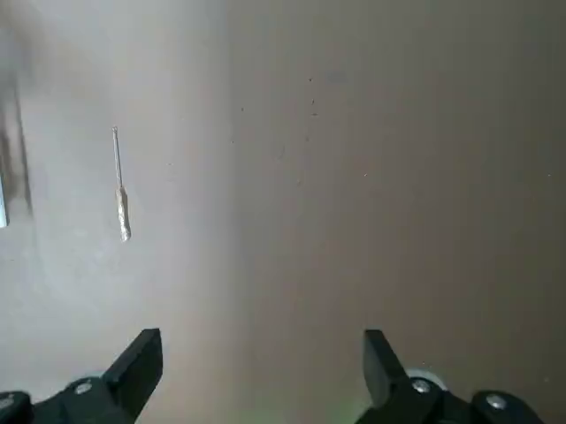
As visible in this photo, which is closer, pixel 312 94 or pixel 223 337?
pixel 312 94

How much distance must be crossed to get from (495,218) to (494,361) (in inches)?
10.65

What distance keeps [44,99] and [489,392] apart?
28.03 inches

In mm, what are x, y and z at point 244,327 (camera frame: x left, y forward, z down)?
(73, 632, 211)

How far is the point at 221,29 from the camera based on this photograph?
552 millimetres

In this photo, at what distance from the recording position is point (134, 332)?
0.639 meters

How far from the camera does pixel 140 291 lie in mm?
627

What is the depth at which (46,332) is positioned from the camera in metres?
0.644

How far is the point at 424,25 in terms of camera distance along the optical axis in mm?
544

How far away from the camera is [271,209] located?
23.50 inches

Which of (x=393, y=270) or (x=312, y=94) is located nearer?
(x=312, y=94)

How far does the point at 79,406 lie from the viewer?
86 mm

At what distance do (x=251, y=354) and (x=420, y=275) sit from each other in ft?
1.125

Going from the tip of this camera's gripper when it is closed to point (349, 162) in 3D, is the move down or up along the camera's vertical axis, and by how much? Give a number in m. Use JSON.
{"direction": "up", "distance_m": 0.140}

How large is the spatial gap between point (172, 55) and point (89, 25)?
142 mm

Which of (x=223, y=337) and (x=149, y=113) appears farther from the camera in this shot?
(x=223, y=337)

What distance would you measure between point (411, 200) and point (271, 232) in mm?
250

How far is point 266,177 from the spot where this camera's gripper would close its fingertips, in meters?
0.448

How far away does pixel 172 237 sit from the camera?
60.9cm

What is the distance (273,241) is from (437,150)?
319 mm

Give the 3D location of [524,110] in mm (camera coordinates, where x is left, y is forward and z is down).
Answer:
(-398, 561, -170)

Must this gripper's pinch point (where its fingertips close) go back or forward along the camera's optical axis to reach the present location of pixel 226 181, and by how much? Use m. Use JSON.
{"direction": "forward", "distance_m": 0.435}

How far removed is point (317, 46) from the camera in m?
0.553

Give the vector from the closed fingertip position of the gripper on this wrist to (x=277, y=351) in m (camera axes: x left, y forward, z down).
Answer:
(0.005, 0.482, 0.203)

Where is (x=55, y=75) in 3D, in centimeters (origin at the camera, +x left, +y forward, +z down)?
(38.4, 57.0, -23.2)
